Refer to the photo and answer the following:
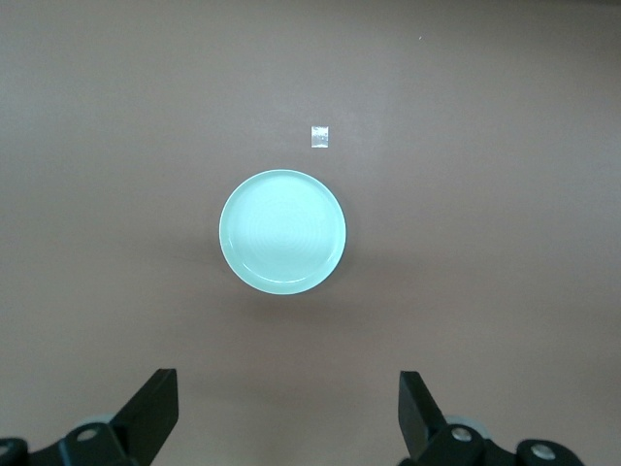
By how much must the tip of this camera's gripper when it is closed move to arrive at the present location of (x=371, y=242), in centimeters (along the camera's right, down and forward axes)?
(9.7, -5.5, 40.4)

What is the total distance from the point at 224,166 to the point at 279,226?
119 mm

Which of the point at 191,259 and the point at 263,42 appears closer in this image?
the point at 263,42

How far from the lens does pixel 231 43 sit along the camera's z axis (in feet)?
1.71

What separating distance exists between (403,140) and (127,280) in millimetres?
465

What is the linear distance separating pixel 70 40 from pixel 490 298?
72.0 centimetres

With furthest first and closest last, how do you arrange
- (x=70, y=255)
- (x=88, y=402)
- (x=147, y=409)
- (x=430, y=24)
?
1. (x=88, y=402)
2. (x=70, y=255)
3. (x=430, y=24)
4. (x=147, y=409)

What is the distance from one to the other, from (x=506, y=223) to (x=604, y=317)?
22.6cm

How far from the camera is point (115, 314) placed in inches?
22.97

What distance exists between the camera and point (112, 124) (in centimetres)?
53.8

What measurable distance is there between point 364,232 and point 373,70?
0.760 feet

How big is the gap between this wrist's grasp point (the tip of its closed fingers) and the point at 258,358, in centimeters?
45.8

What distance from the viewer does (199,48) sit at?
0.52 m

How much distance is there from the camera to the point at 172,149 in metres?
0.55

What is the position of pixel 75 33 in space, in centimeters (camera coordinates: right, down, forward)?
(-33.1, -28.3, 51.8)

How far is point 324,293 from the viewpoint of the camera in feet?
1.91

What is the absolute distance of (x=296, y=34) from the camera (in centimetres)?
52.1

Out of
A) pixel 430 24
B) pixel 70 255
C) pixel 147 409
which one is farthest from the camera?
pixel 70 255

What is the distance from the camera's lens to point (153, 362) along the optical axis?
596mm

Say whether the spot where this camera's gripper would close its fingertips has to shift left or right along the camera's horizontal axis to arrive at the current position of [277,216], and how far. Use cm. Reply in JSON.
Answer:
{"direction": "left", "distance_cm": 4.2}

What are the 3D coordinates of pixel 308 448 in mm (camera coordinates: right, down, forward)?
(-9, 350, 621)

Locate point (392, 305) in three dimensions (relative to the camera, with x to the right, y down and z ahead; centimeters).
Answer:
(12.2, 10.6, 58.4)

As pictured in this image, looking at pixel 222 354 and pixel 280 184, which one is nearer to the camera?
pixel 280 184

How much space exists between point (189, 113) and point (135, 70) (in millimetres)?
94

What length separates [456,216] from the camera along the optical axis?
1.846 ft

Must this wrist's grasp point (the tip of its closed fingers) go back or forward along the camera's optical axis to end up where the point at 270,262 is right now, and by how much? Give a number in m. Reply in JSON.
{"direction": "forward", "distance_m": 0.405}

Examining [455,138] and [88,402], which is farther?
[88,402]
